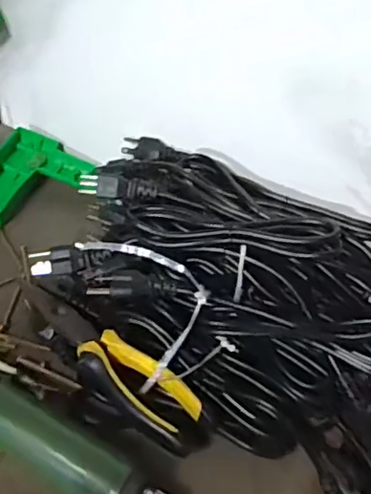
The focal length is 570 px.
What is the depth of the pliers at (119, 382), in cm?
42.7
